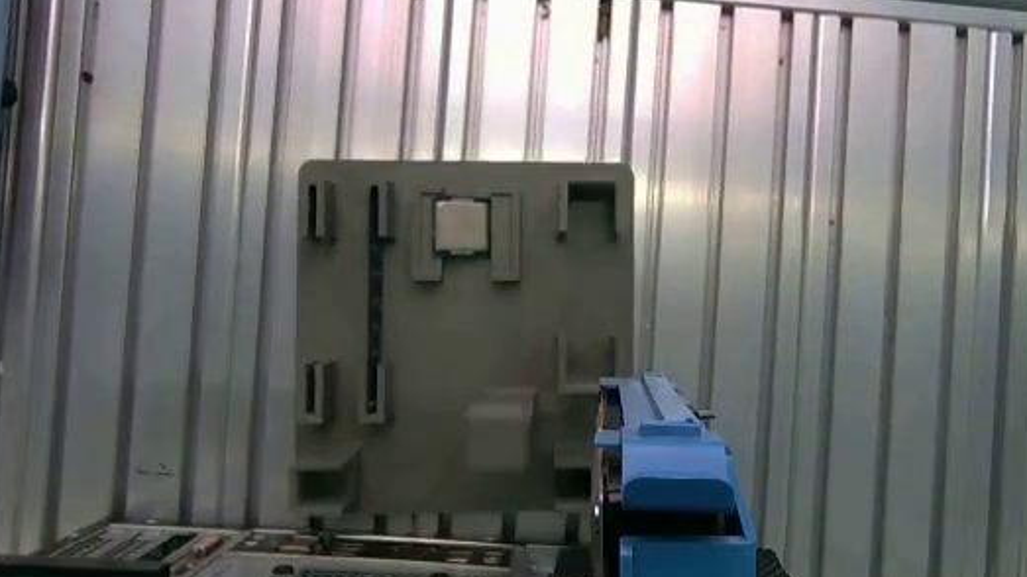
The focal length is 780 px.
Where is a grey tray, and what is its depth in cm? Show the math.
Pixel: (468, 336)
Edges: (460, 533), (469, 162)
Span in pixels = √((469 − 460)² + (533 − 162)²) = 371 px
Actual span ≈ 23.2 cm
Distance = focal length × actual span / span in pixels = 780 × 23.2 / 371 = 48.8 cm
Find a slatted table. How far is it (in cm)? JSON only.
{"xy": [929, 297], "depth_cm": 51.5}
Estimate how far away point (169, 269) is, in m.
0.481
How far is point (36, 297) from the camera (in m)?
0.475
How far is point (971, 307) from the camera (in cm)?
51.7
